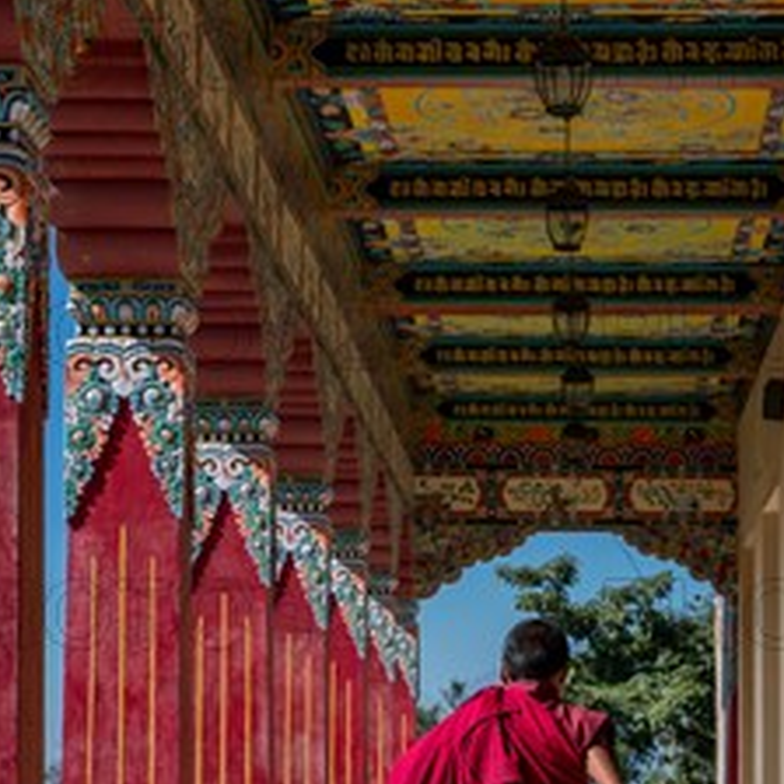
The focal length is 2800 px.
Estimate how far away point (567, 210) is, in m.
14.164
